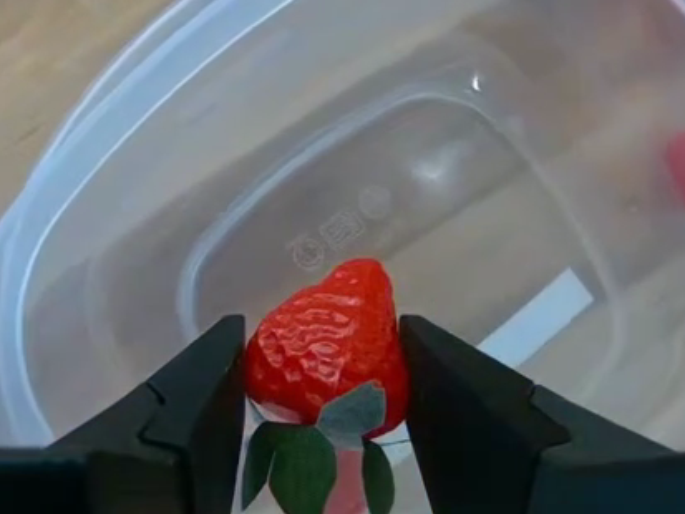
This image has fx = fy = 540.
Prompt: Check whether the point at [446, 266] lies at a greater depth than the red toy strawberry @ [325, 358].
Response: yes

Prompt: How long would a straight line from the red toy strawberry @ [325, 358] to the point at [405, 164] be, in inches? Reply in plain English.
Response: Measured point to point, the red toy strawberry @ [325, 358] and the point at [405, 164] are 2.8 in apart.

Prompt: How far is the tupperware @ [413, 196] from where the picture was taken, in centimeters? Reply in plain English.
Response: The tupperware @ [413, 196] appears at a camera distance of 14.7 cm.

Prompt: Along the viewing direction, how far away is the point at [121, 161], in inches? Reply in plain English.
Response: In this image, the depth of the point at [121, 161] is roughly 5.4 in.

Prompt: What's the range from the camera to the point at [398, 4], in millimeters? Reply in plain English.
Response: The point at [398, 4] appears at a camera distance of 141 mm.

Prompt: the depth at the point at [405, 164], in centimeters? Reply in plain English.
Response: Looking through the camera, the point at [405, 164] is about 14.6 cm away.

